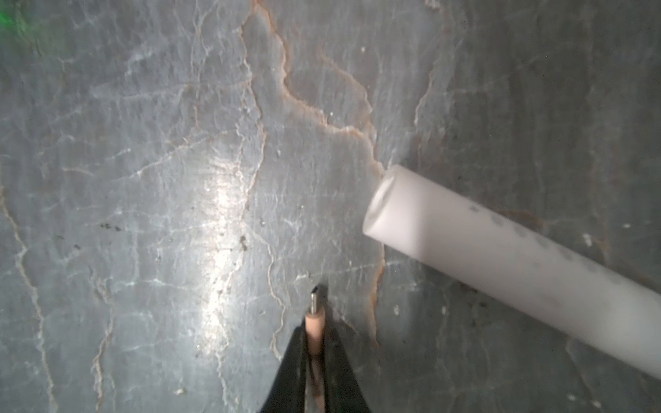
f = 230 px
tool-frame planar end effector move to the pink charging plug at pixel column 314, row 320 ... 0.2 centimetres to the left and 1.5 centimetres up.
